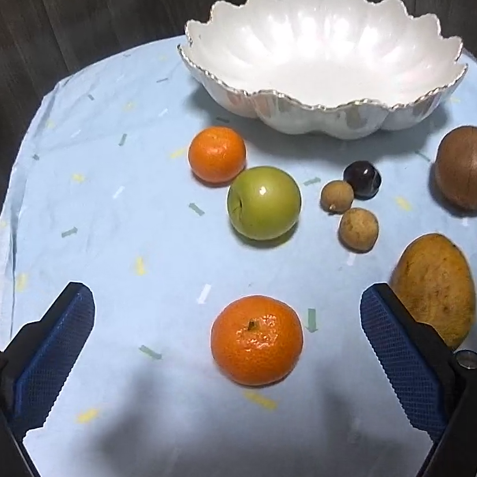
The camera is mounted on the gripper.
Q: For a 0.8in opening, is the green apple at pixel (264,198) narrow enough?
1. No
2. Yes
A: 1
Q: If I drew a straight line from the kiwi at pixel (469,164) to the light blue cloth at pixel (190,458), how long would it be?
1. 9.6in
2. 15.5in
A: 1
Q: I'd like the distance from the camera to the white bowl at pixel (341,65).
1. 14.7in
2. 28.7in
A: 1
